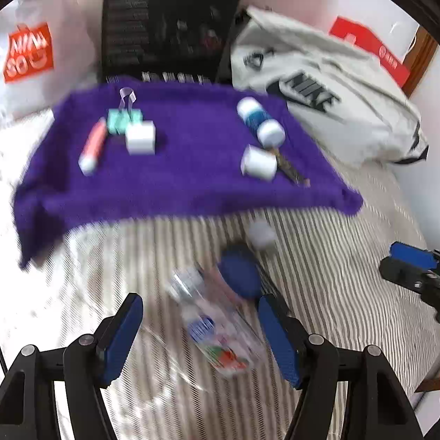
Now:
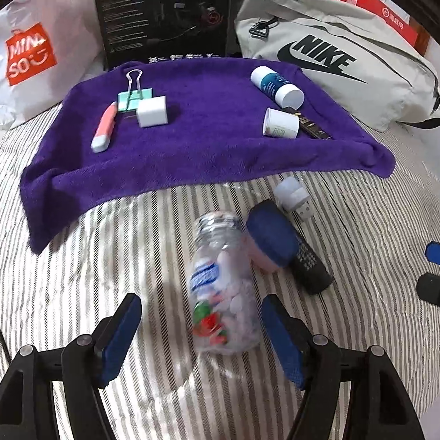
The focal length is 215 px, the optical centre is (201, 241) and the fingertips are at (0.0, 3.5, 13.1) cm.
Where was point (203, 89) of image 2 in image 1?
[191, 118]
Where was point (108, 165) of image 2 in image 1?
[95, 193]
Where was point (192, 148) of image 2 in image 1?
[175, 183]
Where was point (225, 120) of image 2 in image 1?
[208, 154]
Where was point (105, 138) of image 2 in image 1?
[93, 161]
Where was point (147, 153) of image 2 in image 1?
[132, 183]
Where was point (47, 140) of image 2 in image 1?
[38, 156]
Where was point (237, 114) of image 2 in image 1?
[221, 148]
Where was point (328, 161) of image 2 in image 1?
[299, 201]
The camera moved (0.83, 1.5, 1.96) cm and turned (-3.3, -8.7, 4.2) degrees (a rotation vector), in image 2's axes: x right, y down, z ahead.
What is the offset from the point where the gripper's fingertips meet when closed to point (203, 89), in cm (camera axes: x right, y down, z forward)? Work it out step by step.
Same point in image 1: (191, 118)
Lens distortion: too large to triangulate
Depth by eye ≈ 23.2 cm
Right of the camera ≈ 0.2 cm
Down from the camera ≈ -20.1 cm
From the fingertips = (right, down, depth) - fingertips = (0.2, -20.1, 23.2) - (0.0, 3.5, 13.1) = (0.2, -23.6, 10.1) cm
If I closed now, would that point be between the fingertips? no
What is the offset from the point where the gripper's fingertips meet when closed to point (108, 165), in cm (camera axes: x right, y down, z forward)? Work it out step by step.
Same point in image 1: (95, 193)
Lens distortion: too large to triangulate
Depth by eye ≈ 13.7 cm
Right of the camera ≈ -6.7 cm
Down from the camera ≈ -5.5 cm
From the fingertips = (right, down, depth) - fingertips = (-6.7, -5.5, 13.7) - (0.0, 3.5, 13.1) = (-6.7, -9.0, 0.6) cm
If I closed now, would that point be between the fingertips? no
